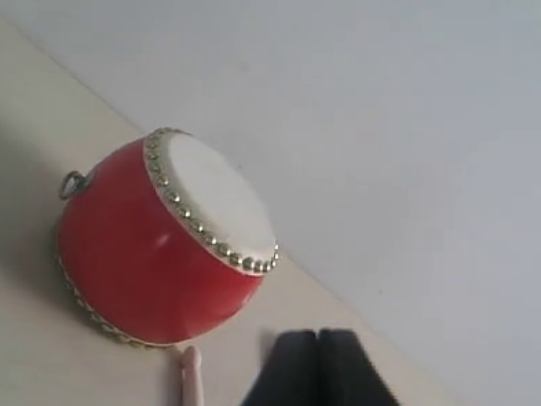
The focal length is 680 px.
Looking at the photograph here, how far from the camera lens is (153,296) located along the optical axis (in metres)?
0.419

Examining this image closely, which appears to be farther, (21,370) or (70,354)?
(70,354)

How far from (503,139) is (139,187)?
45.4cm

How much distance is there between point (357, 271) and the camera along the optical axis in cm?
80.6

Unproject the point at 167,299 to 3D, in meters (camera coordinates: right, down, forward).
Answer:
(-0.063, 0.059, 0.420)

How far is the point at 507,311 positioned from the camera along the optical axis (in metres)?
0.854

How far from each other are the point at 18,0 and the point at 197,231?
34.0 centimetres

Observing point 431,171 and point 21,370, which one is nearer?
point 21,370

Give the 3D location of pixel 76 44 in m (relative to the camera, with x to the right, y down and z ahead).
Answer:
(-0.179, -0.147, 0.643)

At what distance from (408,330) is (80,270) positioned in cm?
53.9

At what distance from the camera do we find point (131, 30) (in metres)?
0.639

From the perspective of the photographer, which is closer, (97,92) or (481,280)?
(97,92)

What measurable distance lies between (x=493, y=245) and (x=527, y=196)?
0.074m

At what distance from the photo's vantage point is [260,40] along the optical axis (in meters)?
0.649

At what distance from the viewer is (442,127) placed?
0.708 m

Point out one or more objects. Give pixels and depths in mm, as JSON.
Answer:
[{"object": "drum", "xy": [154, 245], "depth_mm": 407}]

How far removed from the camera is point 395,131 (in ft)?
2.325

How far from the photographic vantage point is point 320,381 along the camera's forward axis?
0.096m
